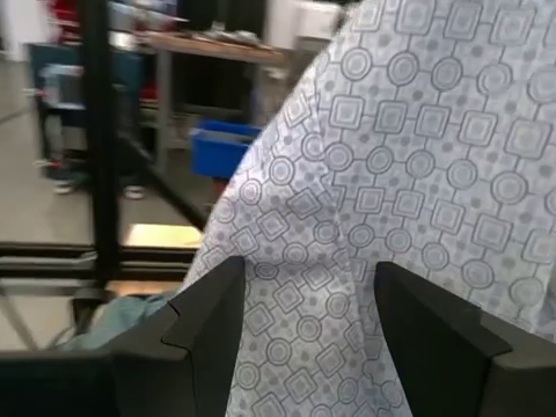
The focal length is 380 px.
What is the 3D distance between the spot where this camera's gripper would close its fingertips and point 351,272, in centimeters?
1.7

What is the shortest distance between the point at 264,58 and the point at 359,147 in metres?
2.348

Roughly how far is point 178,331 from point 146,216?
2221 millimetres

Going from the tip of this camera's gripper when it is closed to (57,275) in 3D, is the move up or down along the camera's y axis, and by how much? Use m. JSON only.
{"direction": "down", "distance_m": 0.084}

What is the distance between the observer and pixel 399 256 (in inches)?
4.72

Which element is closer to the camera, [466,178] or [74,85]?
[466,178]

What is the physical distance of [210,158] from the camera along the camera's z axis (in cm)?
205.8

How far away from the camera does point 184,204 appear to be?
56.6cm

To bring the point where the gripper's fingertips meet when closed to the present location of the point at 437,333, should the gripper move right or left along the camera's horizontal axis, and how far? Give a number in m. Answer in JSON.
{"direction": "right", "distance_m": 0.021}

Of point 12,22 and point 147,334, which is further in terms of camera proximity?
point 12,22

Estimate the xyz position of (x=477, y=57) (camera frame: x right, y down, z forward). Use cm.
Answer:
(6.0, -4.5, 11.2)

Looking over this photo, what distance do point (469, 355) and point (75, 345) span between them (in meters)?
0.451

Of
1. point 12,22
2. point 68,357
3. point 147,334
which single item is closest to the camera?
point 68,357

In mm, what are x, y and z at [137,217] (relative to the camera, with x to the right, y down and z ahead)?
(-802, 50, 2132)

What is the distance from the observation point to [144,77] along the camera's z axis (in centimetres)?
230.9

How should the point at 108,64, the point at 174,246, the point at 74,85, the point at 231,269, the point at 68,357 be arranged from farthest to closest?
1. the point at 74,85
2. the point at 174,246
3. the point at 108,64
4. the point at 231,269
5. the point at 68,357

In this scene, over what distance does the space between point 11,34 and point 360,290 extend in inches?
223.79

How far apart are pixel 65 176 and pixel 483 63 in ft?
8.890

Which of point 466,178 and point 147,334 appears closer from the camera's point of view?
point 147,334

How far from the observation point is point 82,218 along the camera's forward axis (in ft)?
6.968

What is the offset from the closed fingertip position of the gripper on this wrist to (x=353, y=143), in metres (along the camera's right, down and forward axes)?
(0.013, -0.040, 0.007)

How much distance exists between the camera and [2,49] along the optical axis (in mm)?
4472

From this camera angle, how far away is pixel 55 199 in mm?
2275

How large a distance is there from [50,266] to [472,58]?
2.103 ft

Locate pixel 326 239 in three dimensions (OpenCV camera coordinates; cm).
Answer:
(1.5, 1.0, 11.8)

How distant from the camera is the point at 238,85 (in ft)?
10.496

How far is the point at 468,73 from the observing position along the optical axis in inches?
4.43
